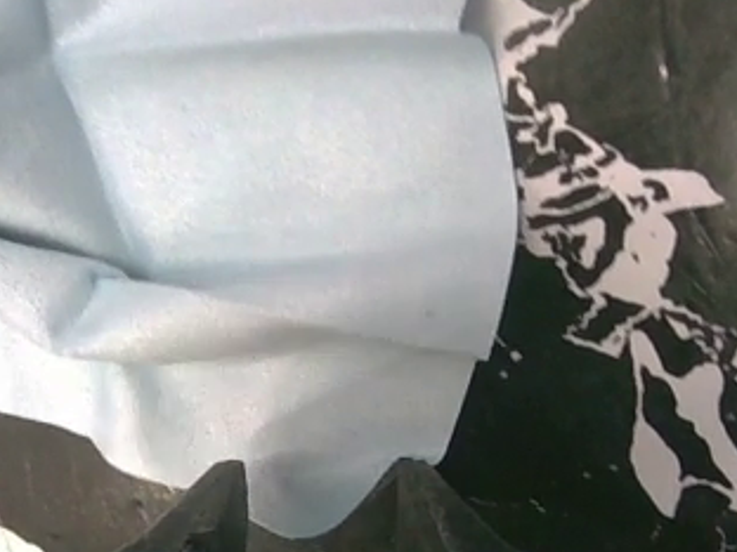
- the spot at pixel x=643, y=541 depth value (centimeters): 14.2
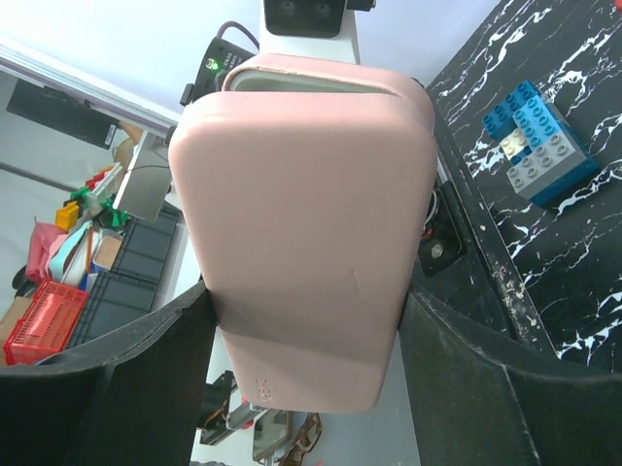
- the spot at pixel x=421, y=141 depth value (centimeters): 9.2
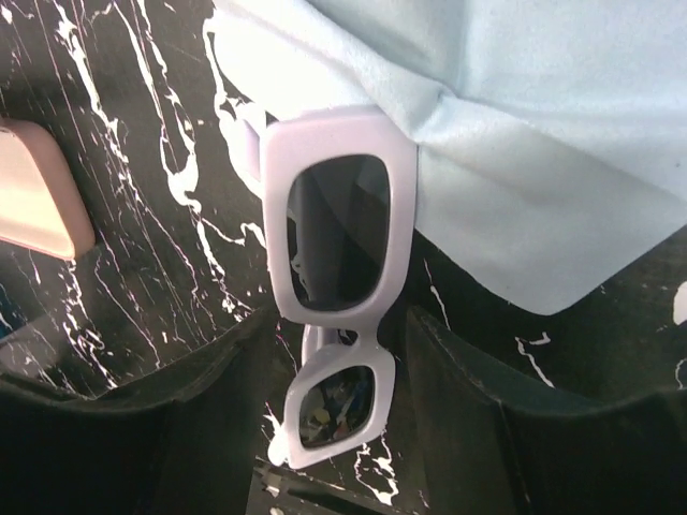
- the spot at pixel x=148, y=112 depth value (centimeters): 16.2
